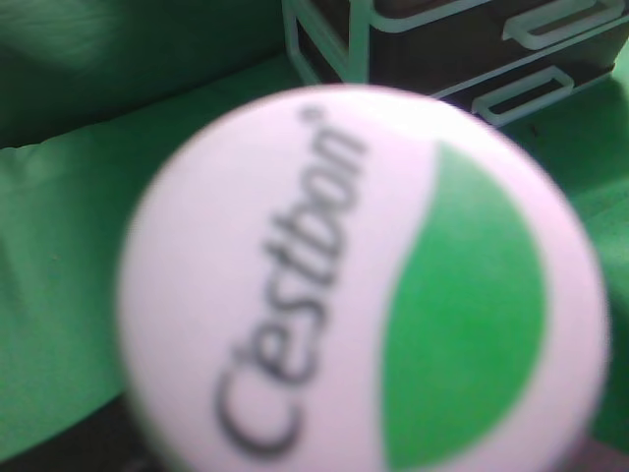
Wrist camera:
Quick one: the spot at (x=1, y=392) or the spot at (x=50, y=224), which is farther out from the camera?
Answer:
spot at (x=50, y=224)
Tell me the distance between the spot at (x=7, y=237) and the spot at (x=50, y=280). In centimetres, please. Just the number.
Answer:
7.1
does the camera sit more than 74 centimetres from the spot at (x=39, y=269)
Answer:
no
